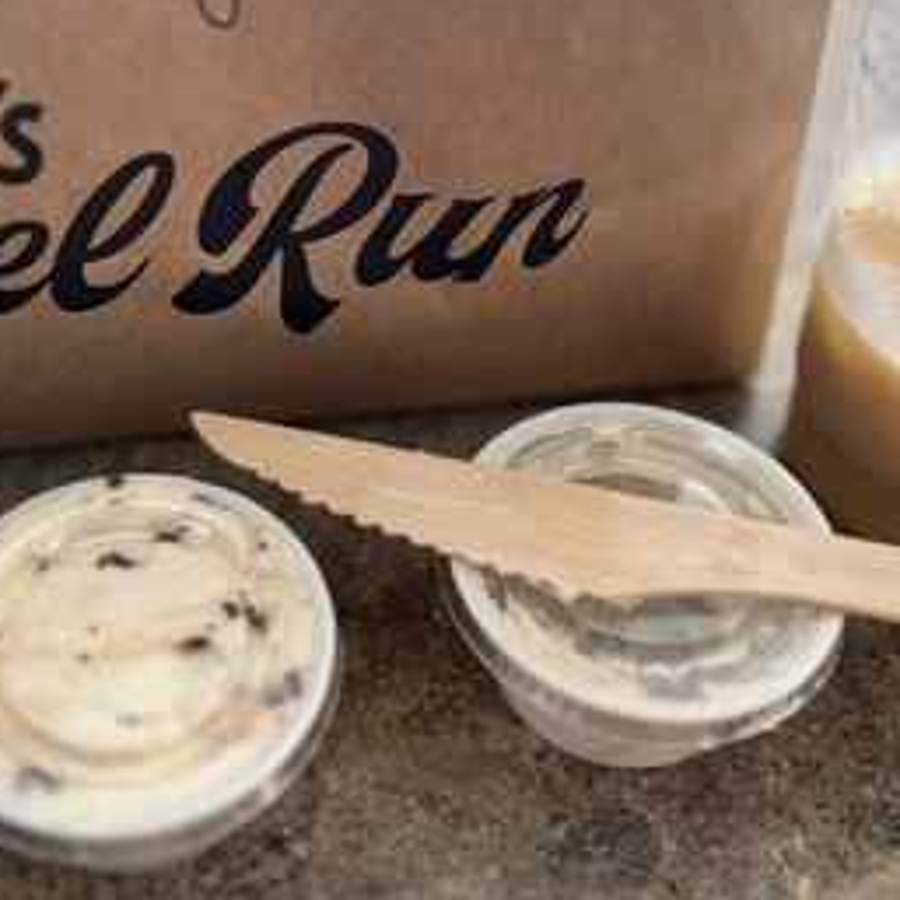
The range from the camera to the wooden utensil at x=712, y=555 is 16.5 inches.
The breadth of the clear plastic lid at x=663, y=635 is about 2.4 inches.
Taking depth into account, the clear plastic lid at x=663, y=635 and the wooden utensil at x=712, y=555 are 0.6 inches apart.
